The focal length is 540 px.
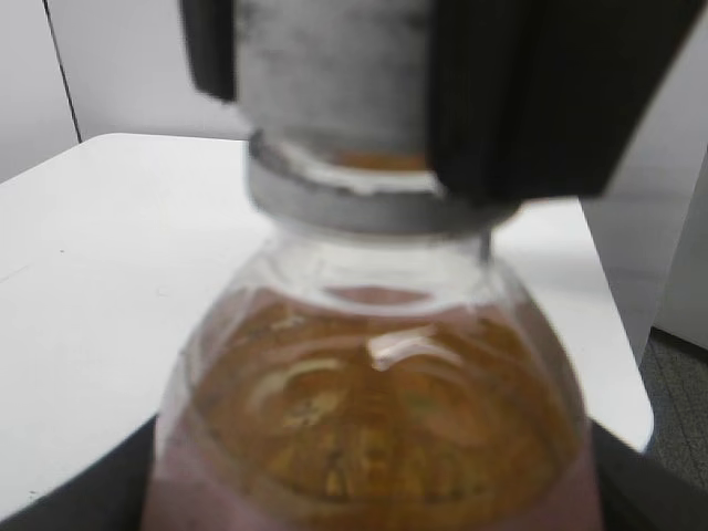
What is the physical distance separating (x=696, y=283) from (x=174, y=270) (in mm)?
1036

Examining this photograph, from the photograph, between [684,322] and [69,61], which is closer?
[69,61]

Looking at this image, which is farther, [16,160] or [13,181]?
[16,160]

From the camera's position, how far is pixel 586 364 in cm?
30.8

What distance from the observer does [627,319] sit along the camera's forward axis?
65.5 cm

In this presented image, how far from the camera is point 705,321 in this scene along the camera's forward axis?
3.634 feet

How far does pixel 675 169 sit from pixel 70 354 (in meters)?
0.566

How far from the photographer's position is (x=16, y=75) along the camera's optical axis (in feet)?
1.966

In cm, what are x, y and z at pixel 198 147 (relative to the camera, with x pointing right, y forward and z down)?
(-17.4, 61.2, -11.2)

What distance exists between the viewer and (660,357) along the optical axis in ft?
3.964

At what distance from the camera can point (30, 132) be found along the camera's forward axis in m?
0.629

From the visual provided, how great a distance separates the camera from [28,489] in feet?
0.790

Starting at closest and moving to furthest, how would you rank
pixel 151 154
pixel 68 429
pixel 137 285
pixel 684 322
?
pixel 68 429
pixel 137 285
pixel 151 154
pixel 684 322

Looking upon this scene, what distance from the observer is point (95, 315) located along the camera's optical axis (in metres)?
0.350

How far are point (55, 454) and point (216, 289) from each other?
0.466 feet

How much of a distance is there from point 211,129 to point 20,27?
22.3 cm

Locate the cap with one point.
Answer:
[333, 66]

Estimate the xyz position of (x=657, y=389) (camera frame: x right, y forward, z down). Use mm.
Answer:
(624, 1128, 293)
